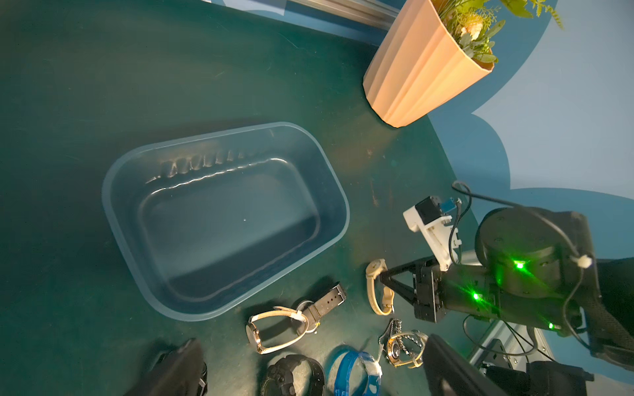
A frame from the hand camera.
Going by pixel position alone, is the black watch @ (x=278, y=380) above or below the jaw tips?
In the 2D image, the black watch @ (x=278, y=380) is below the jaw tips.

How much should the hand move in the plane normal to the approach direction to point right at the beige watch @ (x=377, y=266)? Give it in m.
Shift 0.104 m to the right and 0.152 m down.

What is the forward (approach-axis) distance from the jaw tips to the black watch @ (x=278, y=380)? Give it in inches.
2.6 in forward.

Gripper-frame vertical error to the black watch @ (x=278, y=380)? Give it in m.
It's 0.160 m down.

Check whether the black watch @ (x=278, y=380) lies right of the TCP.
No

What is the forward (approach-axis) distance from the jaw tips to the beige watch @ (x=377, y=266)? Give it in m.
0.220 m along the approach axis.

